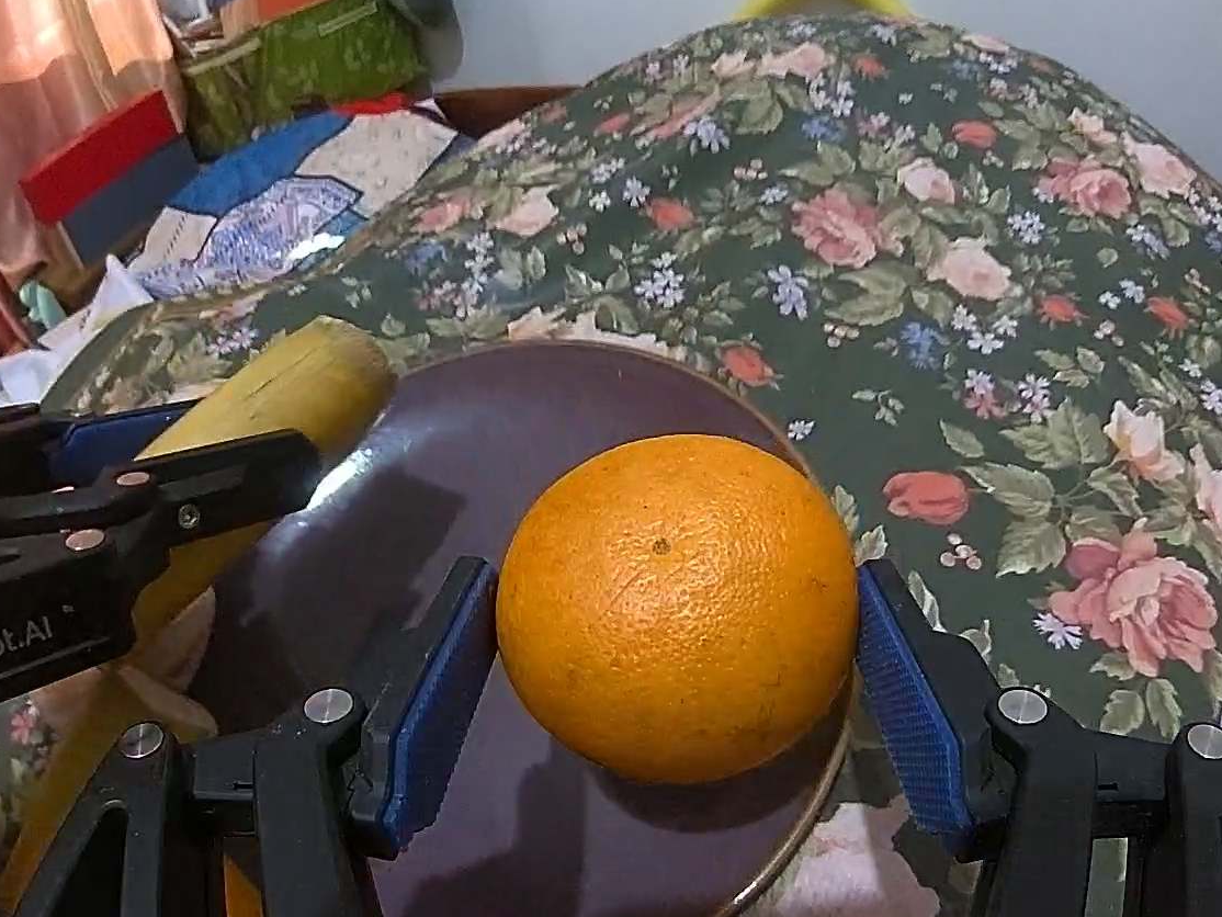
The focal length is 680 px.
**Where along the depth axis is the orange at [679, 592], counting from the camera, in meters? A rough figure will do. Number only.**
0.09

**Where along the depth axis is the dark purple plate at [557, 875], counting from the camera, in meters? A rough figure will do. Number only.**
0.12

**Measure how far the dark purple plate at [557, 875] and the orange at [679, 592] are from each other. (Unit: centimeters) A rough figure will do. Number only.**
9

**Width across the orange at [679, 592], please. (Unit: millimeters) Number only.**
58

